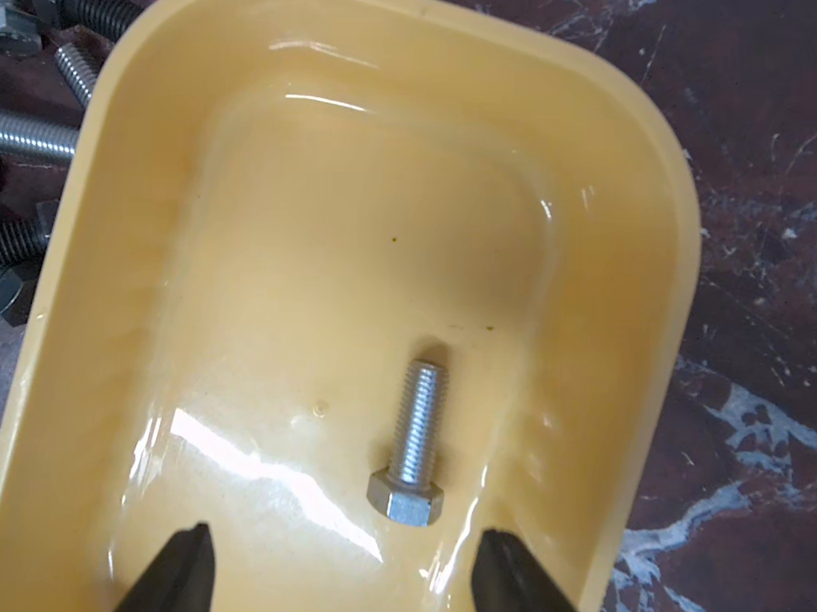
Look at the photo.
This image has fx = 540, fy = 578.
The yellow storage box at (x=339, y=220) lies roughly 12.3 cm from the fingertips.
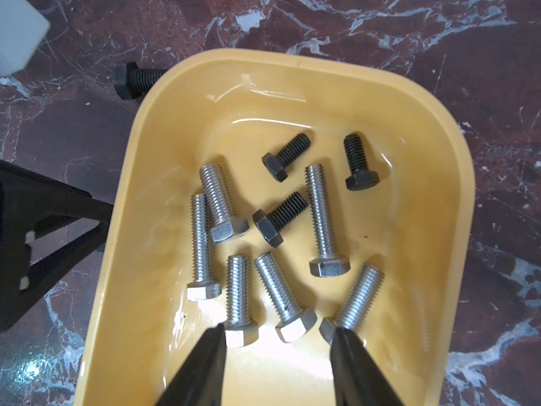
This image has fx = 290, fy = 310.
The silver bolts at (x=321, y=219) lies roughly 9.4 cm from the fingertips.
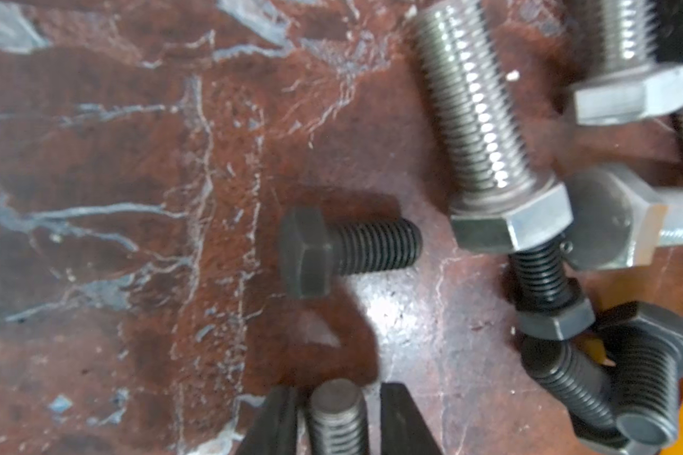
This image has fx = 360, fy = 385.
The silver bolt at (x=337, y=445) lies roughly 0.9 cm from the fingertips.
